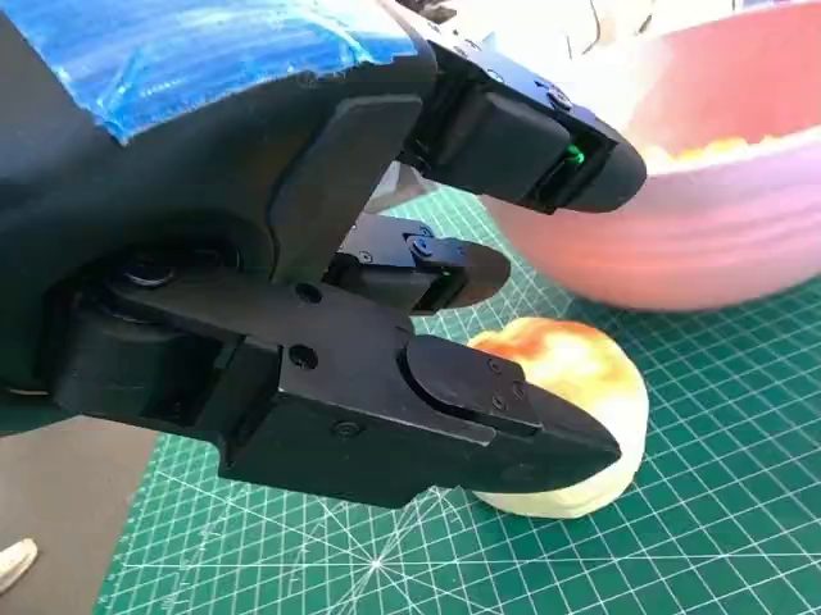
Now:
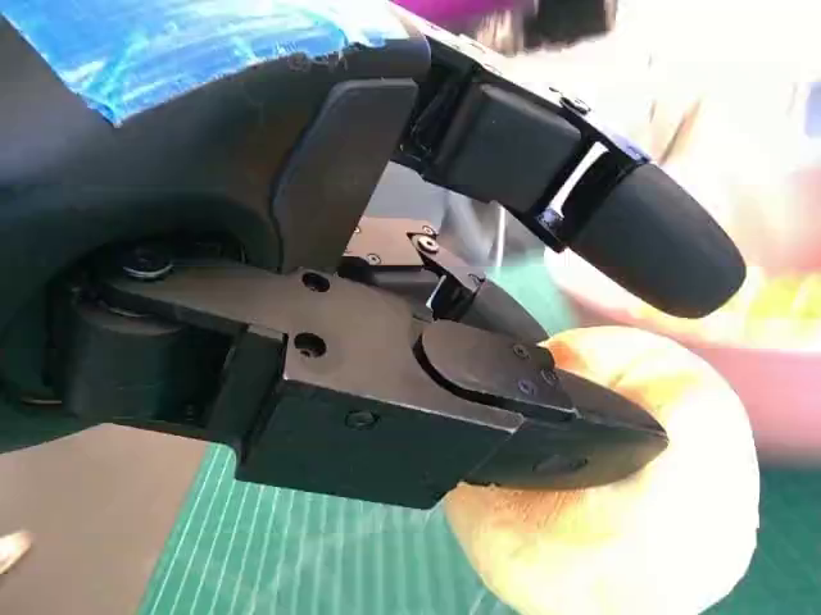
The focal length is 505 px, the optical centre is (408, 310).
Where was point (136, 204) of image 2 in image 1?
on the gripper
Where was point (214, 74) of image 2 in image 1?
moved
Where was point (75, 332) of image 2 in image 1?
on the gripper
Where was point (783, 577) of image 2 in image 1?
[700, 384]
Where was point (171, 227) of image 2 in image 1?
on the gripper
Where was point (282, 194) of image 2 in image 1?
on the gripper
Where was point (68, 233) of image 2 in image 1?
on the gripper
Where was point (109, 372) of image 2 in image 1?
on the gripper
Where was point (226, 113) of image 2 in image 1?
on the gripper
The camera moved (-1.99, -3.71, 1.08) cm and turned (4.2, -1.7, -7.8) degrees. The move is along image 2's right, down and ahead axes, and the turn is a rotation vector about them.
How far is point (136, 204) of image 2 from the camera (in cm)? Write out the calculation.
In image 1: it moves with the camera, so can't triangulate
Estimated depth ≈ 5.4 cm
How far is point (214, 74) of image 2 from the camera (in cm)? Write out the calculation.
In image 1: it moved, so can't triangulate
Estimated depth ≈ 5.2 cm
